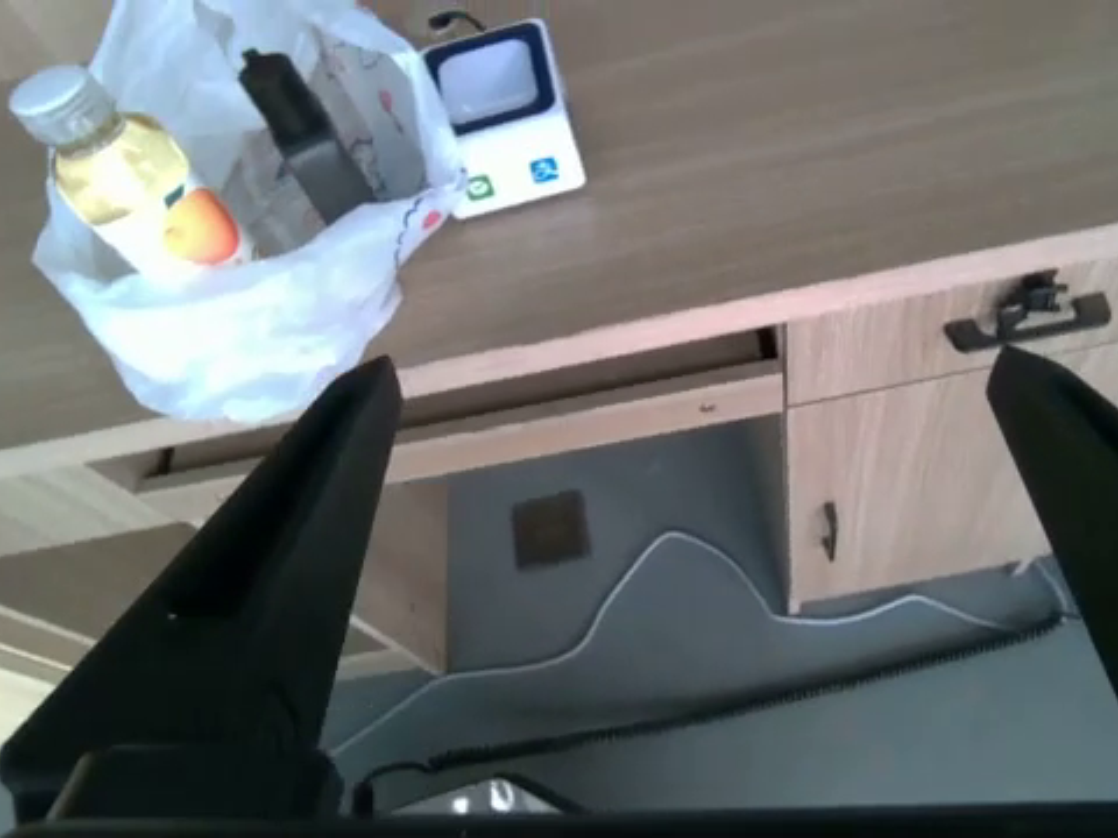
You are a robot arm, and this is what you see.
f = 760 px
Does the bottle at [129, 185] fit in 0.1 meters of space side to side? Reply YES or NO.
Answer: YES
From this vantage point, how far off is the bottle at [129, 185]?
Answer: about 0.384 meters
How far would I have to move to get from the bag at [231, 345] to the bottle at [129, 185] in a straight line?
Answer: about 0.094 meters
